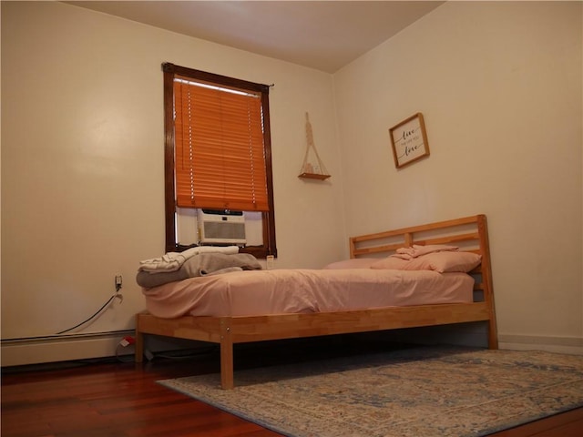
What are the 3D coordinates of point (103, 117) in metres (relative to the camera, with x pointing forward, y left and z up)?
(3.42, 1.40, 0.75)

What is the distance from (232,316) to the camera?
6.92 feet

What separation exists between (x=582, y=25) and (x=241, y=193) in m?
2.61

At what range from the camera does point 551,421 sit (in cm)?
139

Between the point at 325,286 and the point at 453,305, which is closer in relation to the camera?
the point at 325,286

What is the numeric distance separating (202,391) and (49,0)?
3.03 metres

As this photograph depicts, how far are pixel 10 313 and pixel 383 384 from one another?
7.75 ft

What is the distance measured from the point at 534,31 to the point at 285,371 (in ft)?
8.51

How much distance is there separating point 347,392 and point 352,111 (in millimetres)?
3133

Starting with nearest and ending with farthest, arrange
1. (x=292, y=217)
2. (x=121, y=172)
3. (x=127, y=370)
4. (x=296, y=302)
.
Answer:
(x=296, y=302)
(x=127, y=370)
(x=121, y=172)
(x=292, y=217)

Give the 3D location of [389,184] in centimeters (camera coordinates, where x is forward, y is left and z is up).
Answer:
(399, -85, 30)

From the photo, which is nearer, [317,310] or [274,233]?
[317,310]

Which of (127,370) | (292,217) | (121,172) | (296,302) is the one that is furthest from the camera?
(292,217)

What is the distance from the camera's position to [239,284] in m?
2.14

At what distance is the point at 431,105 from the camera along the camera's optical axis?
3.65m

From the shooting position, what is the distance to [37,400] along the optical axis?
6.63ft

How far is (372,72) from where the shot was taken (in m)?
4.23

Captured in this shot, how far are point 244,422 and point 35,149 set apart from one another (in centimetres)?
254

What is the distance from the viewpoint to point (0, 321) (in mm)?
2867

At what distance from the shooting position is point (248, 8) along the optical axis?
3.50 metres

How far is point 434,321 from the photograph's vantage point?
112 inches

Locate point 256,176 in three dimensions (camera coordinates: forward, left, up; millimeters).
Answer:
(4020, 306, 370)
